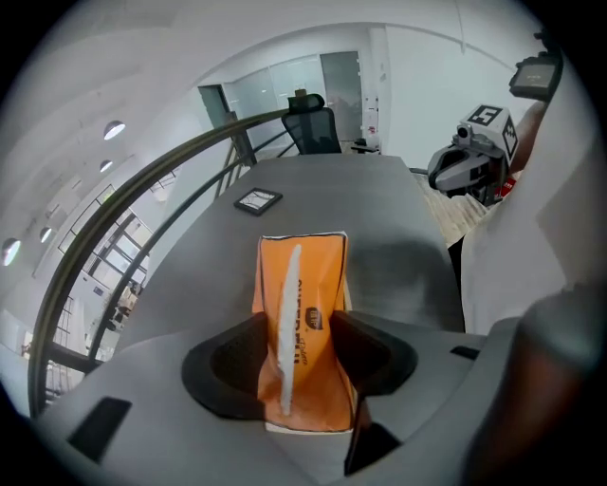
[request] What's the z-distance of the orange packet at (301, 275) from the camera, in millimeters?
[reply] 99mm.
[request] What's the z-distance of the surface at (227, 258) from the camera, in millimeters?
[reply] 322mm.
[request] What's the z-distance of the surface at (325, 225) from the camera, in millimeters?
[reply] 339mm.
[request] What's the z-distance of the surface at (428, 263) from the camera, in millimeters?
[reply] 226mm.
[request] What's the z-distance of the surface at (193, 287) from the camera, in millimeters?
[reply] 282mm.
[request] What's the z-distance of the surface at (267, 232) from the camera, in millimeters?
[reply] 357mm.
